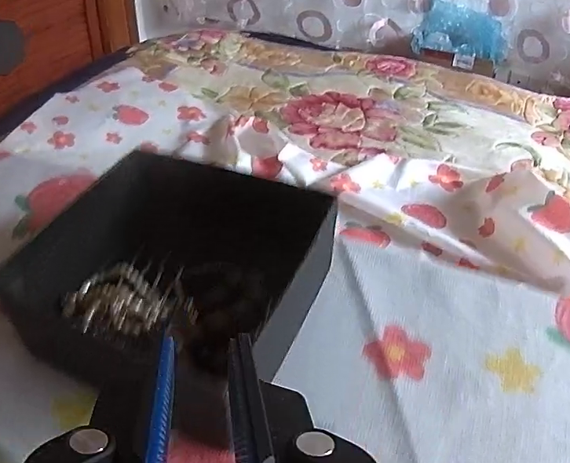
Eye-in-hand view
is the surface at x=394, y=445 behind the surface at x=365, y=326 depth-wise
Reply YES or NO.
NO
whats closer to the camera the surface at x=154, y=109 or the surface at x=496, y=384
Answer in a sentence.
The surface at x=496, y=384 sits closer.
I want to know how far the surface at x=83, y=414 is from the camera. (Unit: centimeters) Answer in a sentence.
The depth is 20.2 cm.
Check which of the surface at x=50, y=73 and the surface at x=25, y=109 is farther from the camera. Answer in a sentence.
That would be the surface at x=50, y=73.
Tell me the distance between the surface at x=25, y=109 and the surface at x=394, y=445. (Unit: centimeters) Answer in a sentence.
I get 103.7 cm.
